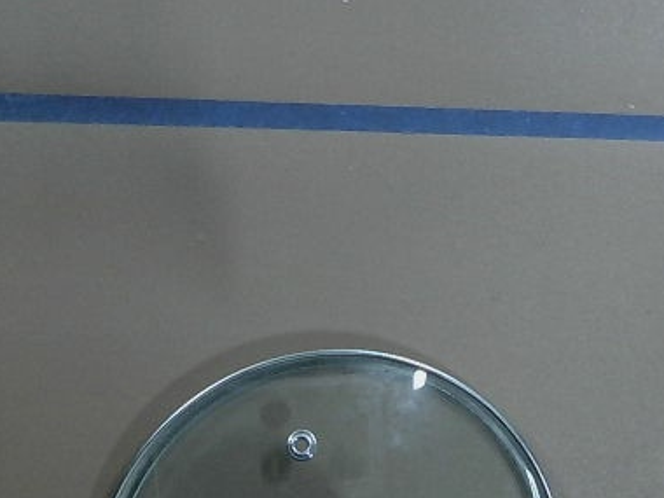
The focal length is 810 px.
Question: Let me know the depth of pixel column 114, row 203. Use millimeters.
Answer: 304 millimeters

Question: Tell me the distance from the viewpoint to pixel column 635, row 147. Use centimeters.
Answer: 31.4 centimeters

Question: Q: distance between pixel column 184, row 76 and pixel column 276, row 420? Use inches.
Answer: 5.2 inches

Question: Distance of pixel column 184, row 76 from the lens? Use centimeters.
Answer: 30.5 centimeters

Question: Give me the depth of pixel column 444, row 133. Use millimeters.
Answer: 310 millimeters

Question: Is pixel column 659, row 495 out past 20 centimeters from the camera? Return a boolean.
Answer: true

